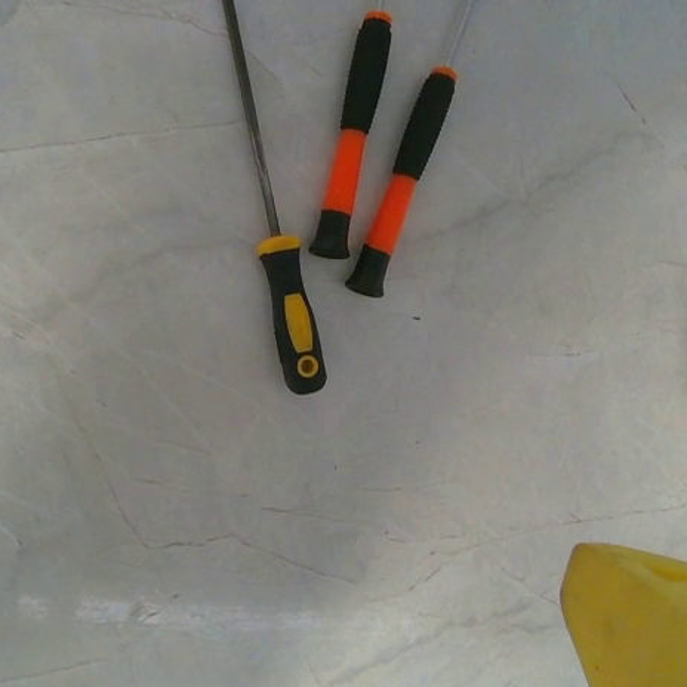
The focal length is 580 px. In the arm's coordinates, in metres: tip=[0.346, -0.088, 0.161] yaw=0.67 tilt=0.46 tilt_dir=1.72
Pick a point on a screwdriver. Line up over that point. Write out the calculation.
Screwdriver: at (295, 326)
Spot straight below the gripper: (183, 426)
Error right in the picture ≈ 0.041 m
Error up in the picture ≈ 0.039 m
Picture right, in the arm's axes = (cos(yaw), sin(yaw)) = (cos(0.67), sin(0.67)) = (0.784, 0.621)
Picture up, in the arm's axes = (-sin(yaw), cos(yaw)) = (-0.621, 0.784)
Move = error right · picture right + error up · picture up = 0.041 · (0.784, 0.621) + 0.039 · (-0.621, 0.784) = (0.008, 0.056) m
Target = tip + move = (0.346, -0.088) + (0.008, 0.056) = (0.354, -0.032) m
Distance to move = √(0.008² + 0.056²) = 0.057 m
Lined up before the move (within 0.02 m)? 0.057 ≥ 0.02, so no
